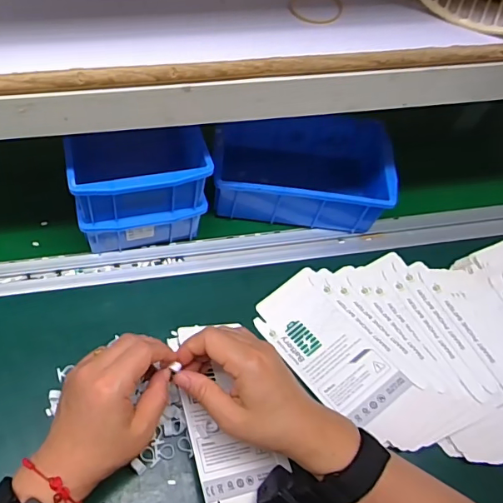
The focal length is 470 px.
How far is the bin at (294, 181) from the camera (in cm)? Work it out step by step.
Edge pixels: (214, 176), (398, 177)
True size ≈ 21.8 cm
Size in the image = √((398 − 214)² + (177 − 176)²) = 184 px
Distance from the camera = focal length × true size / size in the image = 470 × 21.8 / 184 = 55.7 cm
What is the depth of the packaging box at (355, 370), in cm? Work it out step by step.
Edge pixels: (269, 295), (442, 438)
True size ≈ 22.4 cm
Size in the image = √((442 − 269)² + (438 − 295)²) = 224 px
Distance from the camera = focal length × true size / size in the image = 470 × 22.4 / 224 = 47.0 cm
